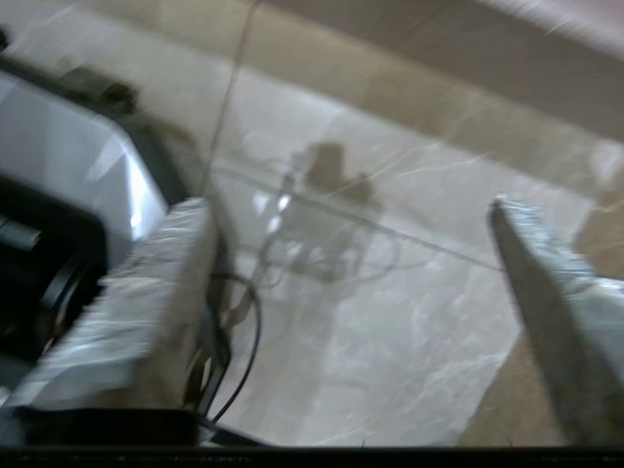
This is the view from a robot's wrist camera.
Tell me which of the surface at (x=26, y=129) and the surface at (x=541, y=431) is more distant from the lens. surface at (x=541, y=431)
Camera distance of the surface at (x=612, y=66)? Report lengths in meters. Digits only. 0.552
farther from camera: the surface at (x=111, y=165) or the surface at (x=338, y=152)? surface at (x=338, y=152)
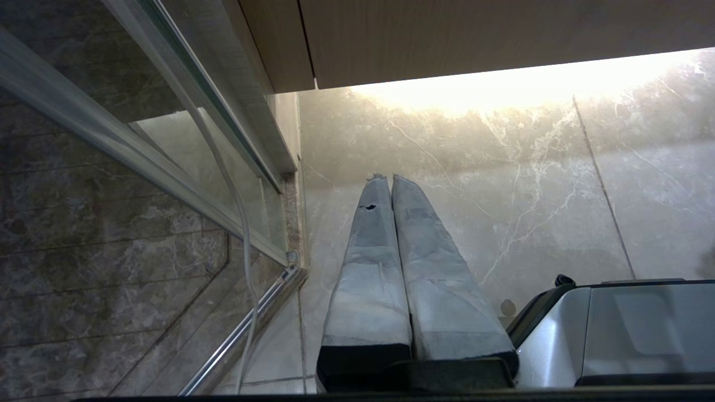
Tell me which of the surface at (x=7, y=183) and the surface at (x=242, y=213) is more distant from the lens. surface at (x=7, y=183)
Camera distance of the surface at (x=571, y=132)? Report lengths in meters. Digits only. 0.709
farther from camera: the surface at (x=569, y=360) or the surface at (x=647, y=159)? surface at (x=647, y=159)
